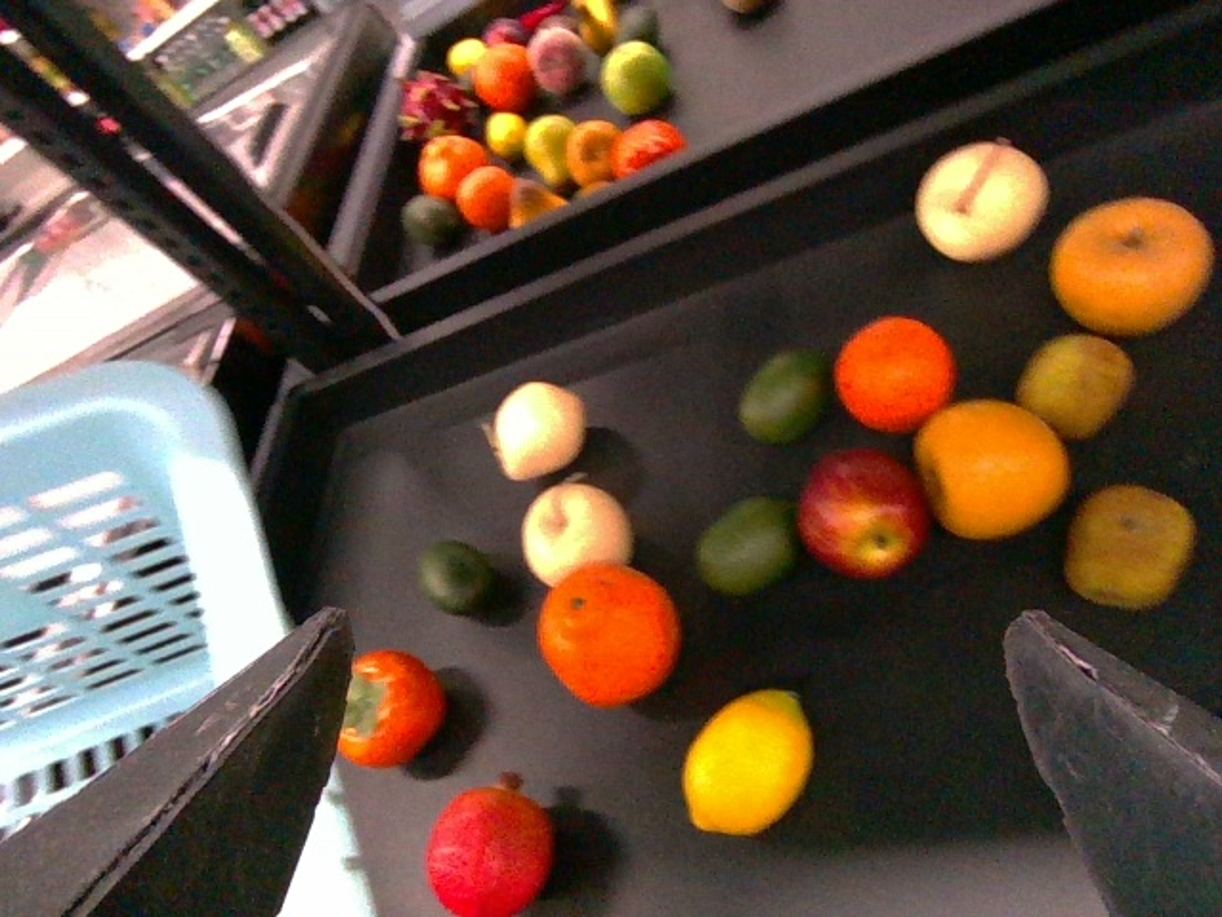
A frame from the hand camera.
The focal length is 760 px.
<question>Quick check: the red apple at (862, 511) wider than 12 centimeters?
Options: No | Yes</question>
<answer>No</answer>
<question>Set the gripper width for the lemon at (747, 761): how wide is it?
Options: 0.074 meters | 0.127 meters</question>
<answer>0.074 meters</answer>
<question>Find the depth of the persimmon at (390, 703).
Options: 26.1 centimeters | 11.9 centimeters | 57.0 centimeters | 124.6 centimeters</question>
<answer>57.0 centimeters</answer>
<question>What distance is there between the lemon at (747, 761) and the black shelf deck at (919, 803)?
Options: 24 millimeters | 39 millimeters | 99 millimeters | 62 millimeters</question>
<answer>99 millimeters</answer>
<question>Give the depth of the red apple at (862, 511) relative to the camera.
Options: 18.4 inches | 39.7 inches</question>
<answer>18.4 inches</answer>
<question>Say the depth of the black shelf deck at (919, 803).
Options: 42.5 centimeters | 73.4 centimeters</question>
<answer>42.5 centimeters</answer>
